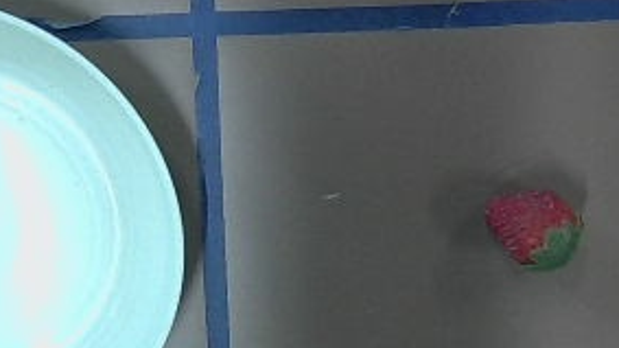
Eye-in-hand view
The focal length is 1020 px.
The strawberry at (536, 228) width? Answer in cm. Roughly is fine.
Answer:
3 centimeters
